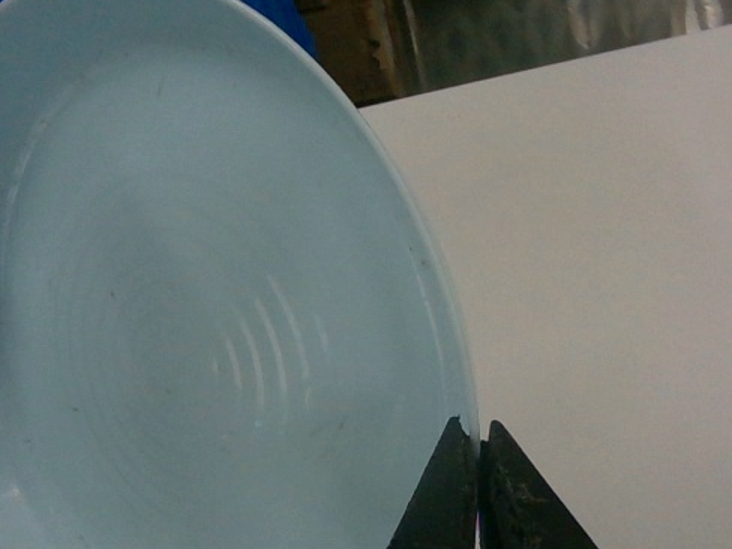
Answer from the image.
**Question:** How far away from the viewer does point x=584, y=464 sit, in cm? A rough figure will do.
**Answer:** 30 centimeters

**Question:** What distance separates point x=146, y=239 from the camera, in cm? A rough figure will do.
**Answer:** 15 centimeters

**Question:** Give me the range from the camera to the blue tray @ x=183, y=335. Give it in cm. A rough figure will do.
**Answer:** 15 centimeters

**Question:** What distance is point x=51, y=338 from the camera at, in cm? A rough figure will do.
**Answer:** 18 centimeters

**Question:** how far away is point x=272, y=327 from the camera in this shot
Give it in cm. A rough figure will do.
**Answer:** 13 centimeters

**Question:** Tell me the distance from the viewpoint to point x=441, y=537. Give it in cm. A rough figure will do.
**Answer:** 7 centimeters

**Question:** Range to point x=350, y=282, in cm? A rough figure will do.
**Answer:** 12 centimeters

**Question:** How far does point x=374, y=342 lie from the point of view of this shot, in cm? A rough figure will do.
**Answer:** 12 centimeters

